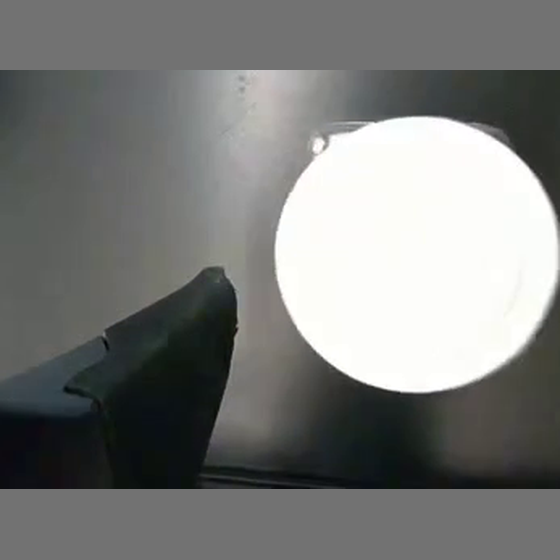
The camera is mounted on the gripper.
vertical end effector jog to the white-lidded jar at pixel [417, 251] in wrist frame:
2.1 cm up
